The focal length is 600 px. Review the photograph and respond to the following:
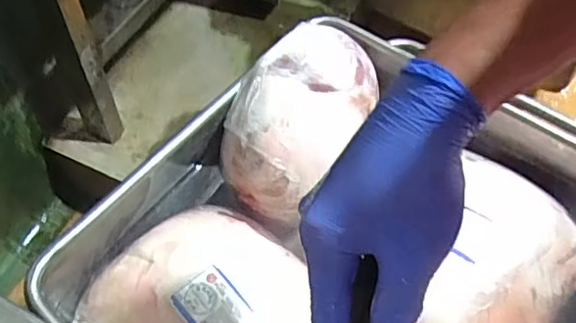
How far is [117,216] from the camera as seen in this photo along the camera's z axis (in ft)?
2.70

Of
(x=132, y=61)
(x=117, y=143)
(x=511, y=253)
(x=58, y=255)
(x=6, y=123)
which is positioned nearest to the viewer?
(x=58, y=255)

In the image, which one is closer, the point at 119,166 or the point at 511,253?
the point at 511,253

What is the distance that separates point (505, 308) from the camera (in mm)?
831

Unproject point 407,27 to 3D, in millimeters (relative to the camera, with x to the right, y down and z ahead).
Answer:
(345, -387, 1737)

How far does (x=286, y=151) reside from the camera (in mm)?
837

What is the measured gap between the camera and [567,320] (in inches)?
44.12

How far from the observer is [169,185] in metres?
0.90

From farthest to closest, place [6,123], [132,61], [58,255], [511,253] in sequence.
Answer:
[132,61], [6,123], [511,253], [58,255]

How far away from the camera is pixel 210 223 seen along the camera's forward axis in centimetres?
87.0

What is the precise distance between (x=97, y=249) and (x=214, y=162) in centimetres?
23.1

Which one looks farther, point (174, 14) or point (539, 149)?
point (174, 14)

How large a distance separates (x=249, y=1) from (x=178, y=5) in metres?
0.20

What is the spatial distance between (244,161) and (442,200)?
0.57 metres

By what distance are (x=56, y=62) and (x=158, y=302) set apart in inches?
30.46

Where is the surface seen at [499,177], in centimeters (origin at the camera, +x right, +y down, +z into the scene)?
(31.7, 2.4, 90.0)

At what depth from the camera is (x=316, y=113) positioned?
864mm

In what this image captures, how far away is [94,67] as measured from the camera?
4.058ft

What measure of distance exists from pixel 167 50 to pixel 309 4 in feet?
1.37

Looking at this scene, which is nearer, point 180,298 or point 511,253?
point 180,298

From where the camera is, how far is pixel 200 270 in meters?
0.80

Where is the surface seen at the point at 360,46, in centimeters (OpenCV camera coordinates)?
(11.4, -18.2, 94.9)

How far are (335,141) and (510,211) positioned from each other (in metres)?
0.28
